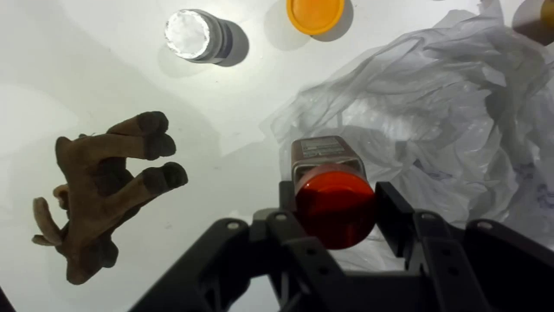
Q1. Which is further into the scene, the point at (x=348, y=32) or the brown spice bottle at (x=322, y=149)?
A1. point at (x=348, y=32)

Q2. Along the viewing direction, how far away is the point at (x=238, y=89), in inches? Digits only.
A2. 14.2

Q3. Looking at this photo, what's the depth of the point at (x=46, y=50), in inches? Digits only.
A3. 14.5

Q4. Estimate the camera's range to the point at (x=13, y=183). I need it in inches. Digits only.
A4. 16.7

